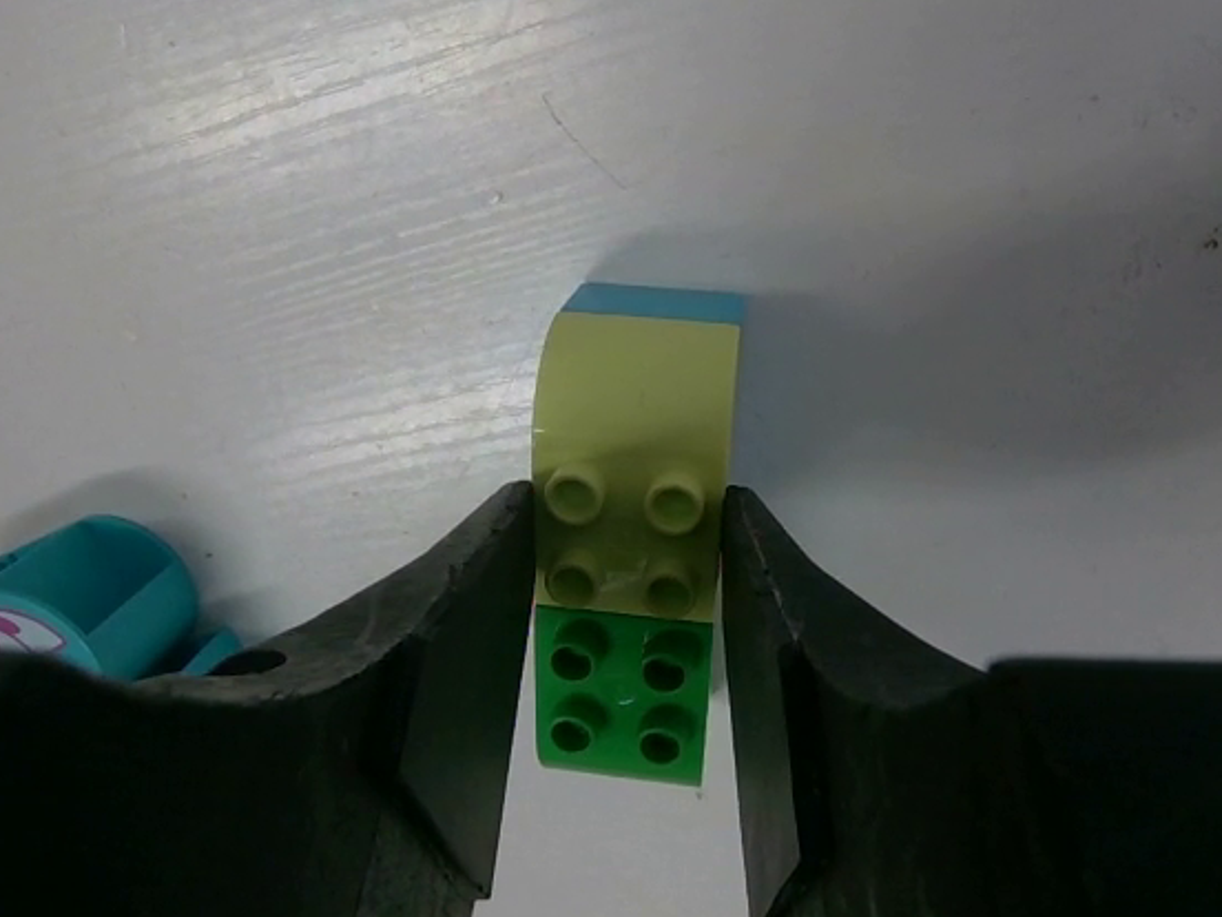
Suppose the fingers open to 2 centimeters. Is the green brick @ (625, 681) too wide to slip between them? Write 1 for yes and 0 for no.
1

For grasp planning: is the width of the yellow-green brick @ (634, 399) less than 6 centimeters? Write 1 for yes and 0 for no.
1

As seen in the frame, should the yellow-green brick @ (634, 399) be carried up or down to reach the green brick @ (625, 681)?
down

